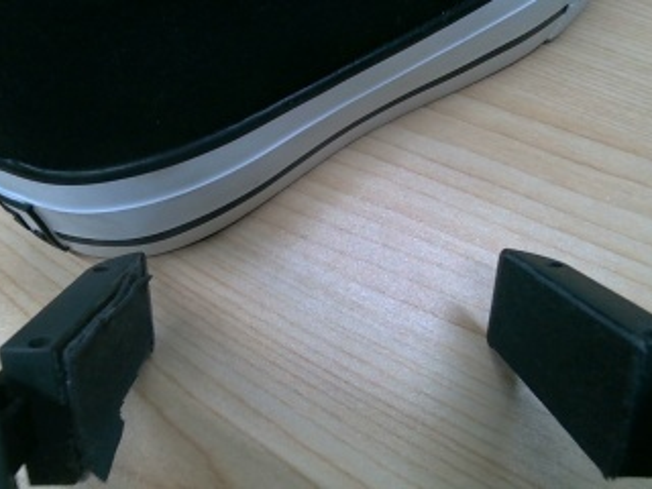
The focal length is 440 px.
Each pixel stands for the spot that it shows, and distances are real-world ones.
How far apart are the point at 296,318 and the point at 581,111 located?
0.375 feet

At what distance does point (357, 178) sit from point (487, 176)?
37 mm

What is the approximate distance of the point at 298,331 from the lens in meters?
0.104

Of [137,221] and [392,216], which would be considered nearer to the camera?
[137,221]

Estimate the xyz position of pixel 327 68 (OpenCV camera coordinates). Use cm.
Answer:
(0.0, -4.1, 10.3)

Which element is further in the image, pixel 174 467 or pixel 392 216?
pixel 392 216

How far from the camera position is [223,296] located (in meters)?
0.106

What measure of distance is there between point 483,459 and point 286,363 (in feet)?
0.149

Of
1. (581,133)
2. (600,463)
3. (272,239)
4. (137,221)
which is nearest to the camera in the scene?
(600,463)

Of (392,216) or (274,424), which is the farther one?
(392,216)

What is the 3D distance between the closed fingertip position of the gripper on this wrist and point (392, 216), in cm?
2.5

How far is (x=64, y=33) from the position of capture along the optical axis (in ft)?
0.209

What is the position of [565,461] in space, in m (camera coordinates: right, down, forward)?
(0.049, 0.045, 0.096)

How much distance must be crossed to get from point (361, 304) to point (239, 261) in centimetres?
3.2

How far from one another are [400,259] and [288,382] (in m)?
0.042

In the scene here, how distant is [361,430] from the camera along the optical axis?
0.310 feet

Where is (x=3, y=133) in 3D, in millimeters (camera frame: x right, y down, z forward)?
(-58, -20, 74)

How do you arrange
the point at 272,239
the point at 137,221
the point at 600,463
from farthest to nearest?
the point at 272,239 → the point at 137,221 → the point at 600,463

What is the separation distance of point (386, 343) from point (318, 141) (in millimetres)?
53

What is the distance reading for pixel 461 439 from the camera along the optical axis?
0.096 m

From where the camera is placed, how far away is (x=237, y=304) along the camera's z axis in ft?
0.346

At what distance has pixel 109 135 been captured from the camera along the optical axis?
77 mm

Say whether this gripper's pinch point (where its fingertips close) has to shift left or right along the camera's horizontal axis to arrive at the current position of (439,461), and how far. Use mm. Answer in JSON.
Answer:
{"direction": "right", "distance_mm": 25}

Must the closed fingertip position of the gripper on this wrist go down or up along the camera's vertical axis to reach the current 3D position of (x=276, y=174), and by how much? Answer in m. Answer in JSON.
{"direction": "up", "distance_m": 0.024}

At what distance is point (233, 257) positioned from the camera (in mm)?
111

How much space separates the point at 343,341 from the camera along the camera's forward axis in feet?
0.340

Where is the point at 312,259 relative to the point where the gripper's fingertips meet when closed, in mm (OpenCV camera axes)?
(-2, -3, 0)
